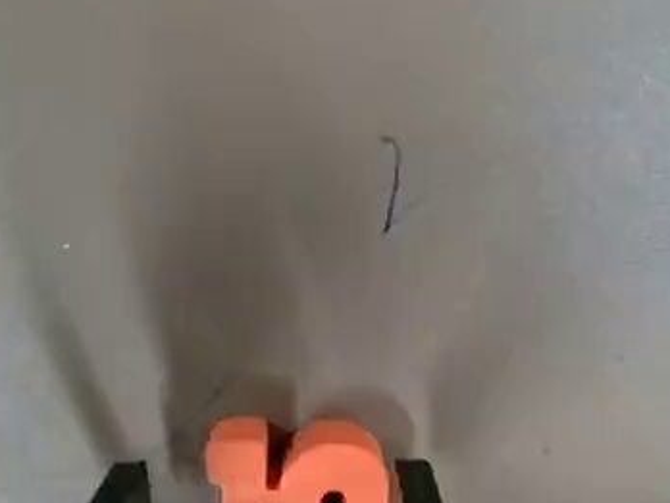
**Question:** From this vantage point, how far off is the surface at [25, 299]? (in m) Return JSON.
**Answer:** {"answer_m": 0.159}

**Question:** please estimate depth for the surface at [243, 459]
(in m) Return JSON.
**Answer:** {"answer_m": 0.157}

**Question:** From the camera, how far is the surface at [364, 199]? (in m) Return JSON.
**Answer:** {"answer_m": 0.160}

